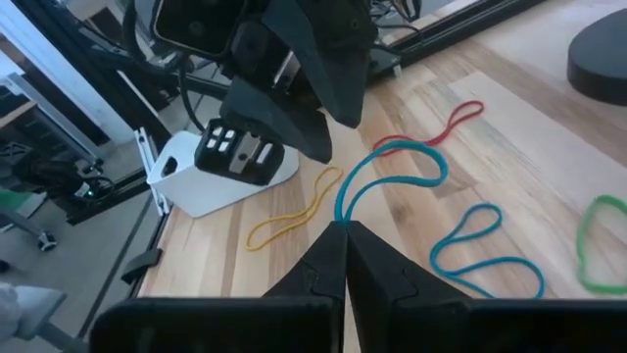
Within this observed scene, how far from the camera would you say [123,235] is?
2.319 meters

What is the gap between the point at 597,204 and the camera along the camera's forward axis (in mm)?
228

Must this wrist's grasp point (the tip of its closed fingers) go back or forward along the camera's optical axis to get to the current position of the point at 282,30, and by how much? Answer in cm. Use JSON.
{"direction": "forward", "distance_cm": 4.5}

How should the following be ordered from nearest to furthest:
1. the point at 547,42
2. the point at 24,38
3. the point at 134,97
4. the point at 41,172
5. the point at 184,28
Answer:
the point at 184,28 < the point at 547,42 < the point at 134,97 < the point at 41,172 < the point at 24,38

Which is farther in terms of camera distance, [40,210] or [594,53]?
[40,210]

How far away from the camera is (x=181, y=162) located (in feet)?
1.624

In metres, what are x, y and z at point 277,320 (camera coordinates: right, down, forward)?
(-0.004, 0.016, 0.036)

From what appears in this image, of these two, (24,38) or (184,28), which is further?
(24,38)

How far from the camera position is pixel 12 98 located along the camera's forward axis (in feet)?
10.504

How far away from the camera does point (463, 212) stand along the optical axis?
27.2 cm

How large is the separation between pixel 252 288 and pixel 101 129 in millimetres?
4263

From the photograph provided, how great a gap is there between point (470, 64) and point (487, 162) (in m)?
0.205

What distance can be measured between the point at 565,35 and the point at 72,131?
4.441 metres

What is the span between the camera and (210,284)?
34.5cm

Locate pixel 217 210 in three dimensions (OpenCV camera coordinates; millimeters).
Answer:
(-138, 44, 448)

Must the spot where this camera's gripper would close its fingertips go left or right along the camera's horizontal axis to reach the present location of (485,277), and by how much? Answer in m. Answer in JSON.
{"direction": "right", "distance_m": 0.111}

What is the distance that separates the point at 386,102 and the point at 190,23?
1.104 feet

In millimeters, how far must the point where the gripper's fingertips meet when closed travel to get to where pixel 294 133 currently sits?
58

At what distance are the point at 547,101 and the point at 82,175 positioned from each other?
77.5cm

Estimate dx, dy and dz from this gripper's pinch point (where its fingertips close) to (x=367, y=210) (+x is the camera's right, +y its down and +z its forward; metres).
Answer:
(0.043, 0.013, 0.214)

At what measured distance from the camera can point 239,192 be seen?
43.0 cm

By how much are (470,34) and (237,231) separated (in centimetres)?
45.7

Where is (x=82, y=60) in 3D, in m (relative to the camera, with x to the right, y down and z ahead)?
(-0.338, -0.173, 0.458)

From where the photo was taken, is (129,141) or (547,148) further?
(129,141)

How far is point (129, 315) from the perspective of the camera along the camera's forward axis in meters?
0.035

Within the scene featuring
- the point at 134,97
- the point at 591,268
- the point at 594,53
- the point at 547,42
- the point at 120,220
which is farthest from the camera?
the point at 120,220

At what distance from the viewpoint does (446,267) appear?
244mm
